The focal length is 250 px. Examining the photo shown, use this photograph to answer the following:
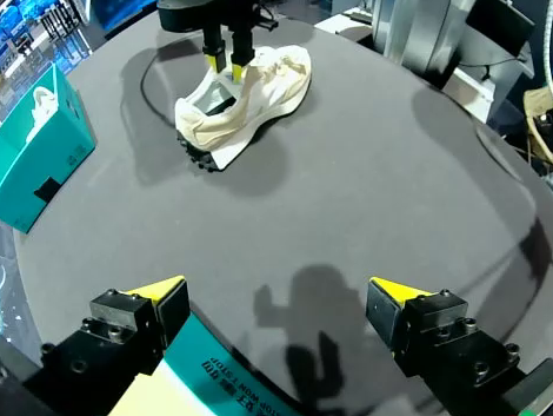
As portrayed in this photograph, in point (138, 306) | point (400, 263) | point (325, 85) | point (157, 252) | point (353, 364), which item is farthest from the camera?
point (325, 85)

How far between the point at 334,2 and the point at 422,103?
1.094m

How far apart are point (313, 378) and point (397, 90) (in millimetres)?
514

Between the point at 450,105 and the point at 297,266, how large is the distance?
1.457ft

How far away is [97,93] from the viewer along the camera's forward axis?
51.3 centimetres

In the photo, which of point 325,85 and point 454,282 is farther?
point 325,85

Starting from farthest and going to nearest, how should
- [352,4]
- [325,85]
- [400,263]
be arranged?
[352,4] → [325,85] → [400,263]

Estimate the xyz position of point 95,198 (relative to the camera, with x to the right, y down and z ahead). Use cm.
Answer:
(-34.4, -1.1, 38.3)

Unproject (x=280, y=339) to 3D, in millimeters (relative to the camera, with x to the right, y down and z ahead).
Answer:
(4, 165, 281)

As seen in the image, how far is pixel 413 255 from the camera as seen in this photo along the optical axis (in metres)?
0.302

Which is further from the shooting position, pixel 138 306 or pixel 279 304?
pixel 279 304

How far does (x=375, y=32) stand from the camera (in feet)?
2.357

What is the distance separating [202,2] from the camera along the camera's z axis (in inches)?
6.14

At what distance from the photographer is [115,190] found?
1.261 feet

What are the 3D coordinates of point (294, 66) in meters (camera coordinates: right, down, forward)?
(0.029, -0.237, 0.371)

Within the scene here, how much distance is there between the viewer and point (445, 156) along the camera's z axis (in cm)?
35.2

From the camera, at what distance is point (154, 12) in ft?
2.322

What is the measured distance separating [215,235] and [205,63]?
41.0cm

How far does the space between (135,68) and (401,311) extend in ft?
2.467

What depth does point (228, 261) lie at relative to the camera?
32.5cm

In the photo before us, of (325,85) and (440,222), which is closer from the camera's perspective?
(440,222)

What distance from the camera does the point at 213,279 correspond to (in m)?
0.316

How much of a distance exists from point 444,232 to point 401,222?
2.89 inches
